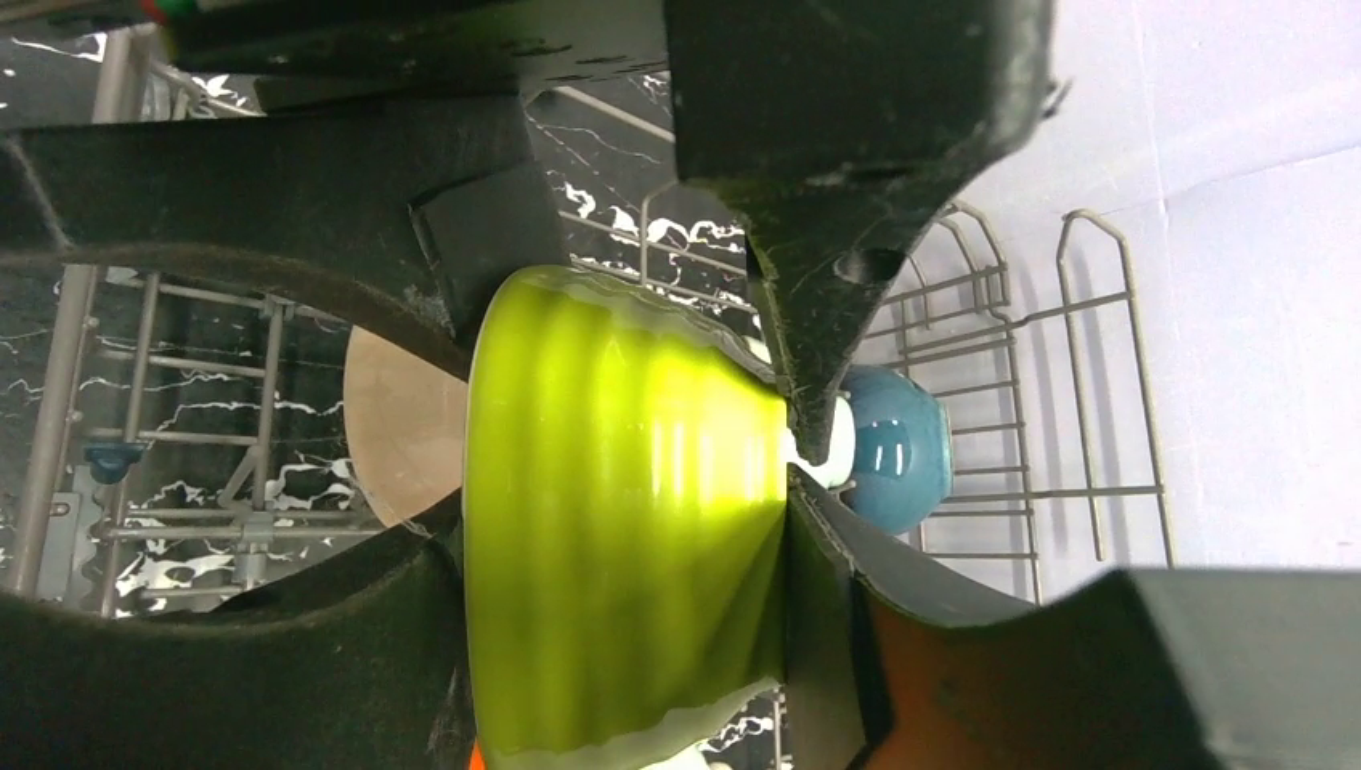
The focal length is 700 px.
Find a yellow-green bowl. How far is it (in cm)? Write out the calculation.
Position in the image: (626, 482)
Opposite edges: (466, 518), (780, 518)
Span in pixels = 780 - 466 = 314 px
Actual span ≈ 5.0 cm
Distance from the camera = focal length · actual span / span in pixels = 700 · 5.0 / 314 = 11.1 cm
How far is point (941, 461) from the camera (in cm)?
44.5
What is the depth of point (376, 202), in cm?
9.8
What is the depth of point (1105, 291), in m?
0.439
